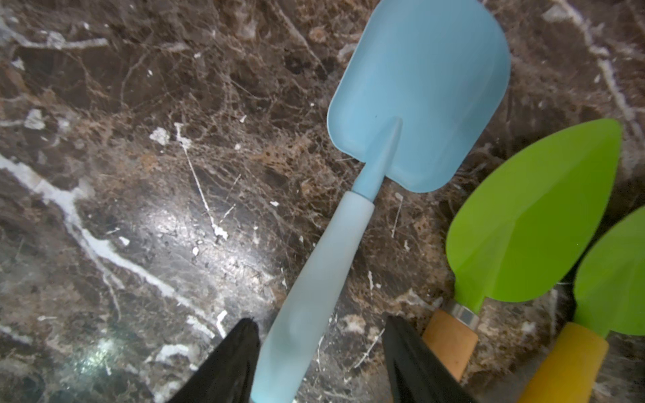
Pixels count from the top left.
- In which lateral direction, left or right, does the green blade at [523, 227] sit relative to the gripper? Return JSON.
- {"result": "right"}
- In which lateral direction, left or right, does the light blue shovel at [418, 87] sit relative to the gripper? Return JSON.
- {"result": "right"}
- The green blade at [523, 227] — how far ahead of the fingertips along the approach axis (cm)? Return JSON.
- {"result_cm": 4.7}
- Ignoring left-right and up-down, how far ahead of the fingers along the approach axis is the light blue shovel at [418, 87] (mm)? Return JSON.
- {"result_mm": 61}
